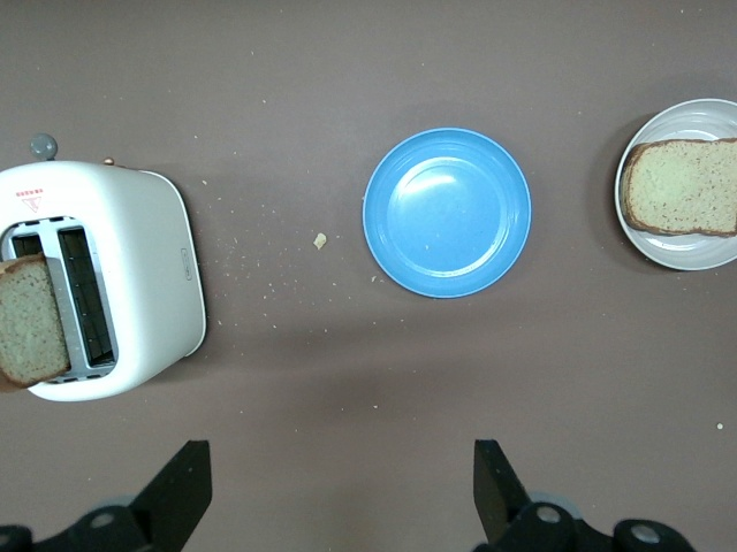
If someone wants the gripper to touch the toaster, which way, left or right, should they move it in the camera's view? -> left
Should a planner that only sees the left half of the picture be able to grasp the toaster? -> yes
